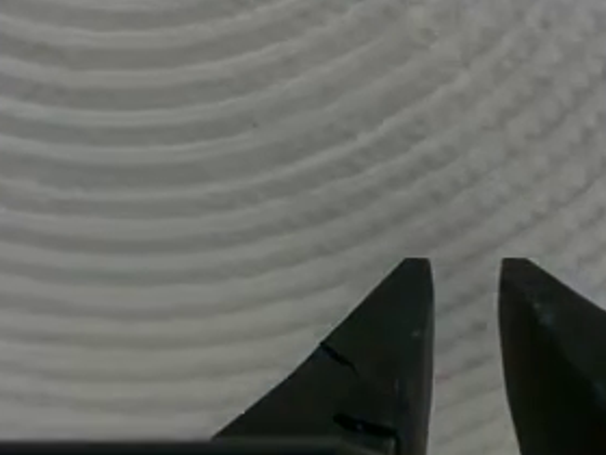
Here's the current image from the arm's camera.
[request] Determine whether point (488,345) is positioned at a distance of less than 2.5 inches from the camera. (Y/N)
[reply] N.
[request] Find the depth of point (273,20). Answer in inches. Reply in plain English.
[reply] I'd say 4.2 inches.
[request] Estimate the camera's range to point (548,427). Answer in inches. Reply in plain English.
[reply] The depth is 3.2 inches.
[request] What's the camera depth reading for point (128,419) (inches)? Reply in plain English.
[reply] Around 5.0 inches.
[request] How far into the scene is point (182,18), counting from the camera (inches)? Reply in plain English.
[reply] Looks like 4.3 inches.
[request] How far into the scene is point (78,308), counting from the camera (inches)? Reply in plain English.
[reply] Maybe 4.8 inches.
[request] Estimate the distance between the camera and point (18,185). Answer in inches. Reply in plain English.
[reply] 4.7 inches.
